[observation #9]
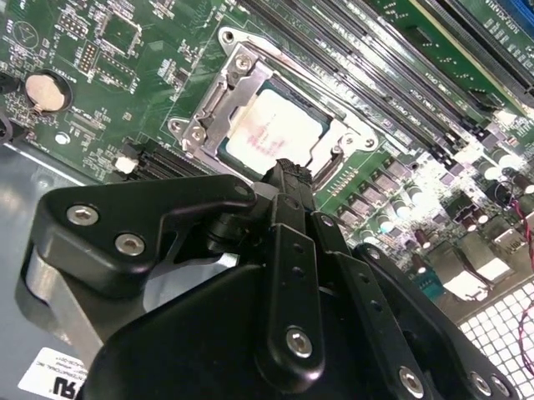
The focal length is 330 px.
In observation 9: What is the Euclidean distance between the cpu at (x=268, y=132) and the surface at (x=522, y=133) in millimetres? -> 139
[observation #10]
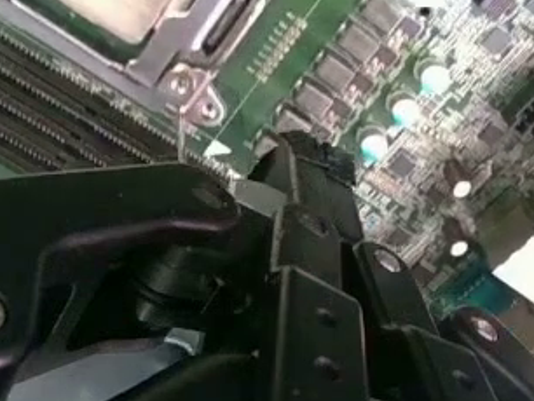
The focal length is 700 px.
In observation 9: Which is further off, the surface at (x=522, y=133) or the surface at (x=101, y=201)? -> surface at (x=522, y=133)
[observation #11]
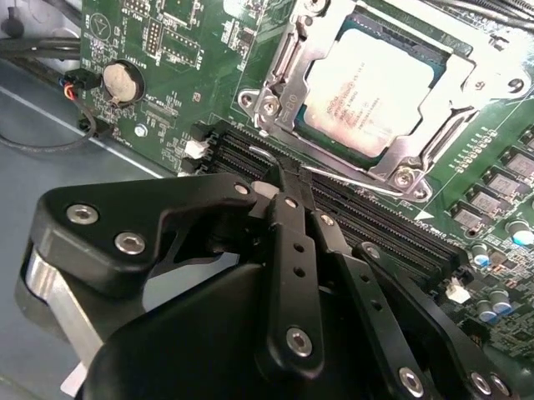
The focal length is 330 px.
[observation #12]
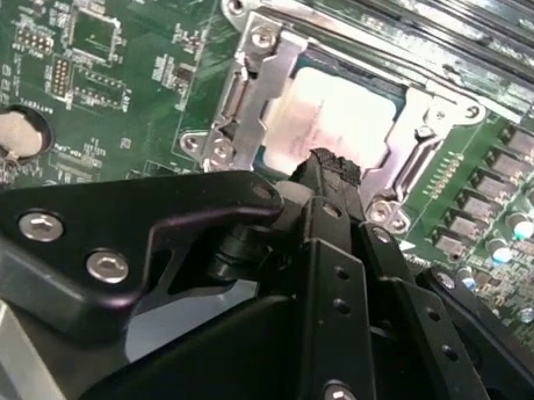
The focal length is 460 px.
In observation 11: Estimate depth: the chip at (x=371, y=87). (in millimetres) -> 132
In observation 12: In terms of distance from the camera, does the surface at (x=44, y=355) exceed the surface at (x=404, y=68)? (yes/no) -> no
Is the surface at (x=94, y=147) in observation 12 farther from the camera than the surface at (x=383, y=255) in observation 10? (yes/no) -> yes
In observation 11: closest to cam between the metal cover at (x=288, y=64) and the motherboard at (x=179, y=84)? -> metal cover
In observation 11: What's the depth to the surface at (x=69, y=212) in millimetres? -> 69
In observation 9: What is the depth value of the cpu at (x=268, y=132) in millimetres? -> 178
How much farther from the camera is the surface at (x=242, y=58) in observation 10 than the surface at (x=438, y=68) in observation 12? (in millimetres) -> 42
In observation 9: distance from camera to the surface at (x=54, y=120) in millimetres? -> 188
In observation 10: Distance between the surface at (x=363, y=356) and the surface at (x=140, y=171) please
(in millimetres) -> 44
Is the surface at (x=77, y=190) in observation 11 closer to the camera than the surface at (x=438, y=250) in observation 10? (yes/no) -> yes
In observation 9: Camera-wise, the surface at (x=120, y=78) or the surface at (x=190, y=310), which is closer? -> surface at (x=190, y=310)
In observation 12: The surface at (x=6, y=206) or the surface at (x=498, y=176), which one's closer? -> surface at (x=6, y=206)
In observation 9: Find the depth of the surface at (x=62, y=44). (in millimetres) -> 166
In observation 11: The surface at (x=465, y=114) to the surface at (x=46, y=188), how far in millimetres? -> 189
